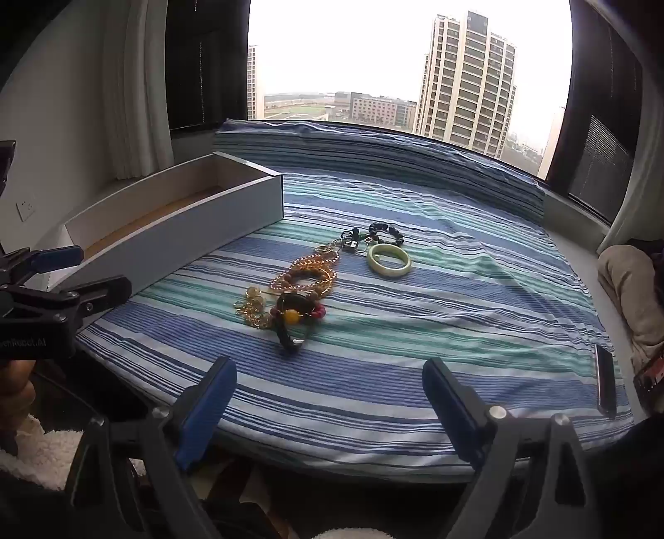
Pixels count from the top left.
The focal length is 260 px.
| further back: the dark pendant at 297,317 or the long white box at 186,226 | long white box |
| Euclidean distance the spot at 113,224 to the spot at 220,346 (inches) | 19.9 |
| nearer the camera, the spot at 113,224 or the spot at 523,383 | spot at 523,383 |
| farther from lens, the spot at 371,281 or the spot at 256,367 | spot at 371,281 |
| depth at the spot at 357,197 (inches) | 24.0 |
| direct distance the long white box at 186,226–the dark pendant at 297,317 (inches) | 9.6 |
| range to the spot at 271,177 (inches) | 17.3 |
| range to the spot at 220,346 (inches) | 11.7 |
